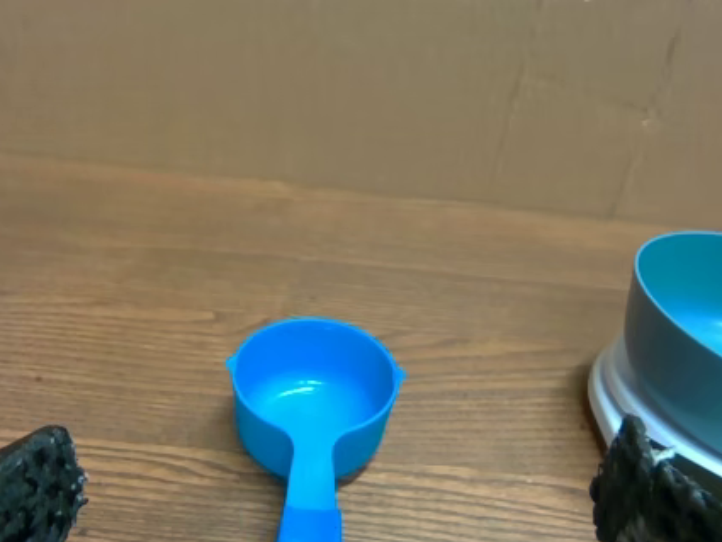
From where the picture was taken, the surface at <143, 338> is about 36.3 cm away.
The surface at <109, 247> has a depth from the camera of 45.5 cm.
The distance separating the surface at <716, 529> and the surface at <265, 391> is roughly 26.8 cm.
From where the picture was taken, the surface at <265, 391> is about 31.7 cm away.
